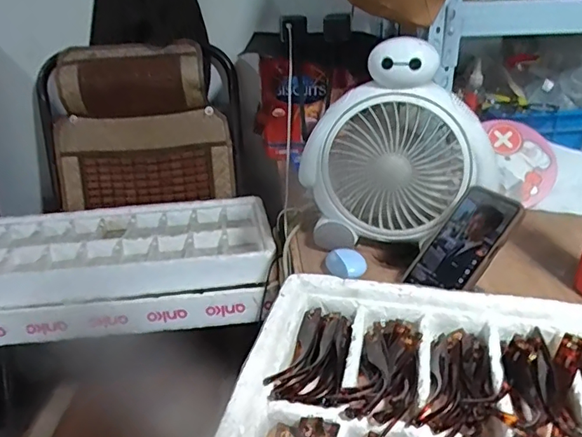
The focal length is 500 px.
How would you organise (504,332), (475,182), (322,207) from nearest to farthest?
(504,332) → (475,182) → (322,207)

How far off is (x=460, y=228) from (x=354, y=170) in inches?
6.84

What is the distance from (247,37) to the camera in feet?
3.946

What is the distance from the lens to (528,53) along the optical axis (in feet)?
3.946

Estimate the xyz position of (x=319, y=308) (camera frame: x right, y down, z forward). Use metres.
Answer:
(0.033, 0.101, 0.560)

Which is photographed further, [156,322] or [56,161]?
[56,161]

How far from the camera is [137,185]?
3.996 ft

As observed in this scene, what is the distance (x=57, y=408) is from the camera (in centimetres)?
97.3

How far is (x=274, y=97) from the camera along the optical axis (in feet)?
3.462

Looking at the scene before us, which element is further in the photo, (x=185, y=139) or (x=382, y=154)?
(x=185, y=139)

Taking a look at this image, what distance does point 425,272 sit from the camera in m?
0.614

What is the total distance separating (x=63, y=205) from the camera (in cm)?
120.7

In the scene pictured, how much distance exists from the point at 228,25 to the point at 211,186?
38.4 cm

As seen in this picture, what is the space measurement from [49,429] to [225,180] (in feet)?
2.150

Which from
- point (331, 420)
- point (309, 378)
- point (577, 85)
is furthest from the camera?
point (577, 85)

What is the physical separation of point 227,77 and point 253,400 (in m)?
0.935

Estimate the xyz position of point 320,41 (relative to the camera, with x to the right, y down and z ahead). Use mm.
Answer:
(62, -371, 1040)

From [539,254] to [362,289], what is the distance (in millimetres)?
431

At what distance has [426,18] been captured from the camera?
2.580 ft

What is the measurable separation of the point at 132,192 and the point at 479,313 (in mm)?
927

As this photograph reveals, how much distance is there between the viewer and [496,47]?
4.010ft

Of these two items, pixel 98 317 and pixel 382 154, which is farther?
pixel 98 317

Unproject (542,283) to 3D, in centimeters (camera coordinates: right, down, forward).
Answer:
(34.2, 8.8, 67.6)
